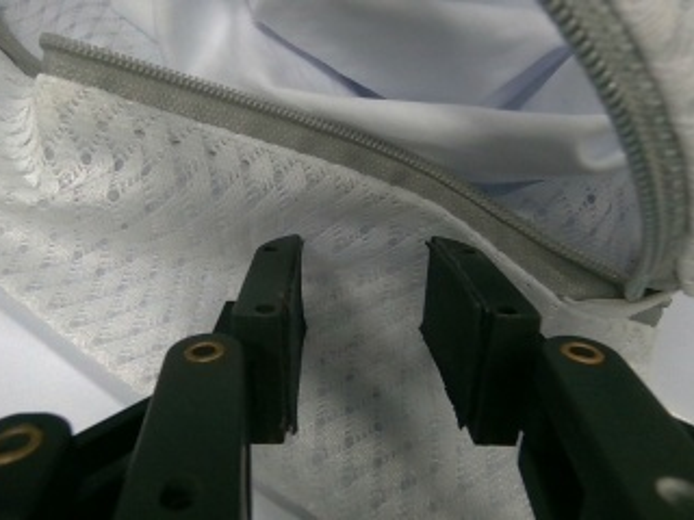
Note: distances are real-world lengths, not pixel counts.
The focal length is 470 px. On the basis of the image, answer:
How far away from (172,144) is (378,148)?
4.3 cm

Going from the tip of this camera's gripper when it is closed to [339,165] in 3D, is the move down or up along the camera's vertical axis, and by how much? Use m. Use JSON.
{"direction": "up", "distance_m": 0.026}

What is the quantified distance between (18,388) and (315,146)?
0.087 meters

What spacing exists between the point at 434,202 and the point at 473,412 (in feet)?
0.138

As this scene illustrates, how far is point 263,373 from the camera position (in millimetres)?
70

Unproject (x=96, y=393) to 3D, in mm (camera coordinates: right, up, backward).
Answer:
(-53, -28, -96)

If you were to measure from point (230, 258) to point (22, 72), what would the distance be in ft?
0.243

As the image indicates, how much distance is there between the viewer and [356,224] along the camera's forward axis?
102 mm

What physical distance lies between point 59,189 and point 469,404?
93 millimetres

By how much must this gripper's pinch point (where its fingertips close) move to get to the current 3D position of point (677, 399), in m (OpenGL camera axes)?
(0.076, -0.027, -0.004)

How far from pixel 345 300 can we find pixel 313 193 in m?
0.024

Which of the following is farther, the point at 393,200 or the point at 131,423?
the point at 393,200

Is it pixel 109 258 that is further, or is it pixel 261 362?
pixel 109 258

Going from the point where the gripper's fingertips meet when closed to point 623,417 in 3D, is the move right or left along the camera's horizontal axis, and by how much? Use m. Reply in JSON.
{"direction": "right", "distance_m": 0.028}

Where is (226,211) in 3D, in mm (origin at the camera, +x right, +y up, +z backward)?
(-26, 11, -101)

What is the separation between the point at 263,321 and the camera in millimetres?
69

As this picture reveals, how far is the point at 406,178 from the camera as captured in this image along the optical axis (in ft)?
0.316

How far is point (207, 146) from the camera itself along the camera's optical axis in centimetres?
9.8

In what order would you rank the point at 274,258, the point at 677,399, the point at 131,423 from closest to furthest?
1. the point at 131,423
2. the point at 274,258
3. the point at 677,399

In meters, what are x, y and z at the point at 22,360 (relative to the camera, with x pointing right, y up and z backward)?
(-0.076, -0.024, -0.106)

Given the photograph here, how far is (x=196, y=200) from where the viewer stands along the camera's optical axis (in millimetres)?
100

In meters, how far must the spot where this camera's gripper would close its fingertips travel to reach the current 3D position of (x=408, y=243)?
0.017

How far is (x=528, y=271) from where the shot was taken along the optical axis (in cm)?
9.9

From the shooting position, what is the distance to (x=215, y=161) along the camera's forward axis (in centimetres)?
9.8

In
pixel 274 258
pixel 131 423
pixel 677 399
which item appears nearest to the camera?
pixel 131 423

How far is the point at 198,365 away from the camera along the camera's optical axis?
0.199 ft
